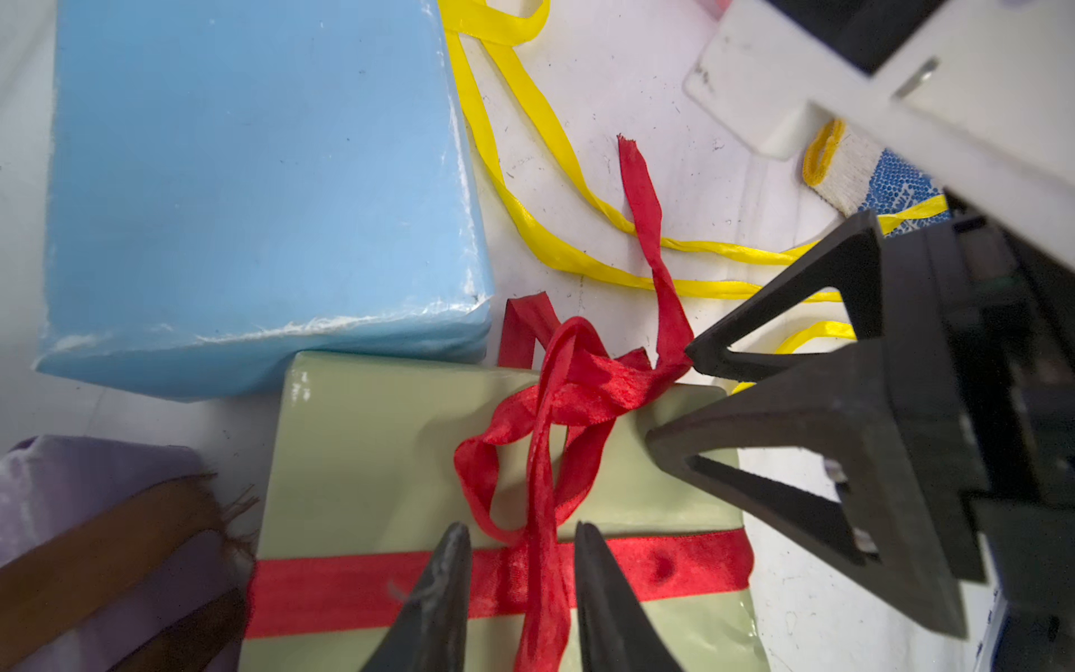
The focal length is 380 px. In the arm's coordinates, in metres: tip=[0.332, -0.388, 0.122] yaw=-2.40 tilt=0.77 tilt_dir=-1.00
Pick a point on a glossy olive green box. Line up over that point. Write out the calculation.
Glossy olive green box: at (372, 453)
Spot straight below the gripper: (512, 520)
Gap right in the picture ≈ -0.048 m
Gap up in the picture ≈ 0.021 m
Picture right, in the arm's axes = (cos(yaw), sin(yaw)) = (cos(-2.40), sin(-2.40)) = (-0.737, -0.675)
Picture up, in the arm's axes = (-sin(yaw), cos(yaw)) = (0.675, -0.737)
Move = gap right × picture right + gap up × picture up = -0.048 × (-0.737, -0.675) + 0.021 × (0.675, -0.737) = (0.050, 0.017) m
Goal = tip + move = (0.332, -0.388) + (0.050, 0.017) = (0.382, -0.371) m
Distance to move = √(0.050² + 0.017²) = 0.053 m
Already lined up (within 0.02 m)? 0.053 ≥ 0.02, so no
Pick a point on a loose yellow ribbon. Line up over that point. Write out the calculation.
Loose yellow ribbon: at (547, 115)
Spot straight below the gripper: (512, 520)
Gap right in the picture ≈ 0.025 m
Gap up in the picture ≈ 0.213 m
Picture right, in the arm's axes = (cos(yaw), sin(yaw)) = (cos(-2.40), sin(-2.40)) = (-0.737, -0.675)
Picture up, in the arm's axes = (-sin(yaw), cos(yaw)) = (0.675, -0.737)
Move = gap right × picture right + gap up × picture up = 0.025 × (-0.737, -0.675) + 0.213 × (0.675, -0.737) = (0.125, -0.174) m
Goal = tip + move = (0.332, -0.388) + (0.125, -0.174) = (0.457, -0.562) m
Distance to move = √(0.125² + (-0.174)²) = 0.214 m
Already lined up (within 0.02 m)? 0.214 ≥ 0.02, so no
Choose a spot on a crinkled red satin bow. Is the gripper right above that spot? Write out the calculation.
Crinkled red satin bow: at (573, 379)
Spot straight below the gripper: (512, 520)
Gap right in the picture ≈ 0.020 m
Gap up in the picture ≈ 0.044 m
Picture right, in the arm's axes = (cos(yaw), sin(yaw)) = (cos(-2.40), sin(-2.40)) = (-0.737, -0.675)
Picture up, in the arm's axes = (-sin(yaw), cos(yaw)) = (0.675, -0.737)
Move = gap right × picture right + gap up × picture up = 0.020 × (-0.737, -0.675) + 0.044 × (0.675, -0.737) = (0.015, -0.046) m
Goal = tip + move = (0.332, -0.388) + (0.015, -0.046) = (0.347, -0.434) m
Distance to move = √(0.015² + (-0.046)²) = 0.048 m
Lined up (within 0.02 m)? 0.048 ≥ 0.02, so no
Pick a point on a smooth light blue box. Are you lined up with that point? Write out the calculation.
Smooth light blue box: at (244, 174)
Spot straight below the gripper: (512, 520)
Gap right in the picture ≈ -0.093 m
Gap up in the picture ≈ 0.103 m
Picture right, in the arm's axes = (cos(yaw), sin(yaw)) = (cos(-2.40), sin(-2.40)) = (-0.737, -0.675)
Picture up, in the arm's axes = (-sin(yaw), cos(yaw)) = (0.675, -0.737)
Move = gap right × picture right + gap up × picture up = -0.093 × (-0.737, -0.675) + 0.103 × (0.675, -0.737) = (0.138, -0.013) m
Goal = tip + move = (0.332, -0.388) + (0.138, -0.013) = (0.470, -0.401) m
Distance to move = √(0.138² + (-0.013)²) = 0.139 m
Lined up (within 0.02 m)? 0.139 ≥ 0.02, so no
